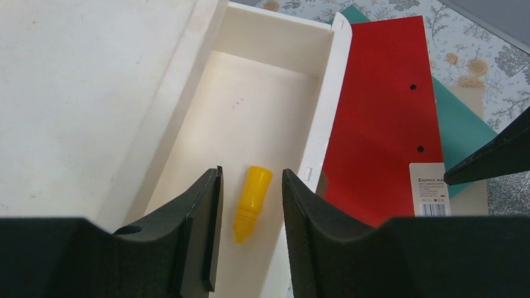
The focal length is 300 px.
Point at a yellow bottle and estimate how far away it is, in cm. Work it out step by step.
Location: (259, 176)
Opposite edges: (238, 243), (262, 167)
Apparent size = √((262 - 238)² + (243 - 167)²) = 80 px
Real size ≈ 6.3 cm
Depth = focal length × real size / apparent size = 300 × 6.3 / 80 = 23.6 cm
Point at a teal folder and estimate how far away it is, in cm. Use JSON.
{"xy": [466, 134], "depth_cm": 39.1}
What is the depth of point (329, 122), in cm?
20.3
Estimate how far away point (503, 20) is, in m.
0.502
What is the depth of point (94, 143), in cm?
19.1
